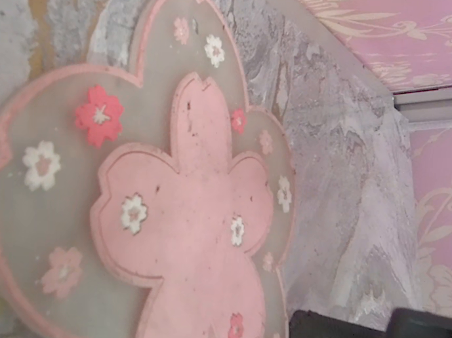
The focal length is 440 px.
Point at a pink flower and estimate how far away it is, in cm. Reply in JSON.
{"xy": [100, 113], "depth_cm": 11.7}
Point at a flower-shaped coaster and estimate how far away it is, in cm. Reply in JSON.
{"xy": [135, 184], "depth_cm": 12.5}
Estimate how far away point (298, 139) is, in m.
0.228
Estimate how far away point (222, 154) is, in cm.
16.4
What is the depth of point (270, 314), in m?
0.184
